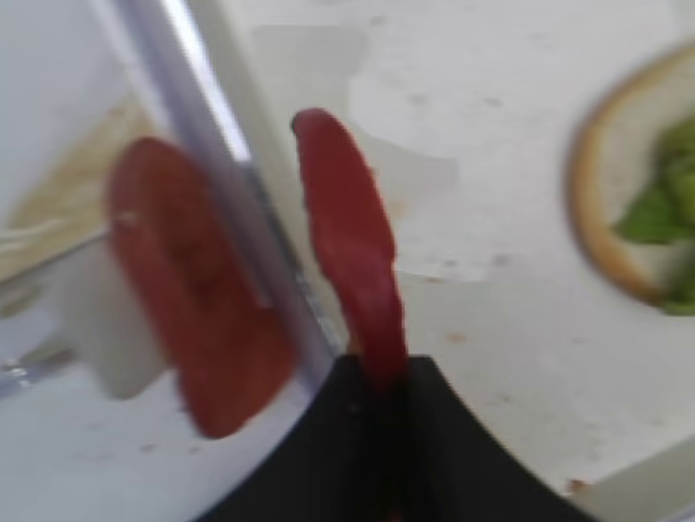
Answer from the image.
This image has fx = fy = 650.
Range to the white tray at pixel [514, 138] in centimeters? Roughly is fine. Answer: From the viewpoint of this photo, the white tray at pixel [514, 138] is 21cm away.
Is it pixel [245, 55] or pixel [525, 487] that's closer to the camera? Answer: Comparing how far pixel [245, 55] and pixel [525, 487] are from the camera, the nearer is pixel [525, 487].
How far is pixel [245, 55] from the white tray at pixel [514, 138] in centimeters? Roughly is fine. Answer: The estimated distance from the white tray at pixel [514, 138] to pixel [245, 55] is 9cm.
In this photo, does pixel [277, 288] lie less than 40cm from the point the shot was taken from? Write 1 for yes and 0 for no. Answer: 1
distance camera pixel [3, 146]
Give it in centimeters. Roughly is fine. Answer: Pixel [3, 146] lies at roughly 20cm from the camera.
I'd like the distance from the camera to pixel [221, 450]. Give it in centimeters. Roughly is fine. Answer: Relative to the camera, pixel [221, 450] sits at a depth of 24cm.
